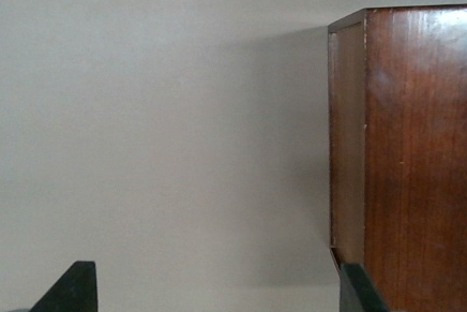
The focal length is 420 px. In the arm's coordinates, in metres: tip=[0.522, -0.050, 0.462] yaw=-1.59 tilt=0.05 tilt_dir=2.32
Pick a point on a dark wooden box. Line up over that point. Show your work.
Dark wooden box: pixel (456, 101)
Where the gripper would land: (249, 130)
Offset right in the image ≈ 0.208 m
Offset up in the image ≈ 0.053 m
Image right, in the arm's axes = (cos(yaw), sin(yaw)) = (cos(-1.59), sin(-1.59)) = (-0.019, -1.000)
Image up, in the arm's axes = (-sin(yaw), cos(yaw)) = (1.000, -0.019)
Move = offset right · image right + offset up · image up = 0.208 · (-0.019, -1.000) + 0.053 · (1.000, -0.019) = (0.049, -0.209) m
Goal = tip + move = (0.522, -0.050) + (0.049, -0.209) = (0.571, -0.259) m
Distance to move = √(0.049² + (-0.209)²) = 0.215 m
Lined up already (within 0.02 m)? 0.215 ≥ 0.02, so no
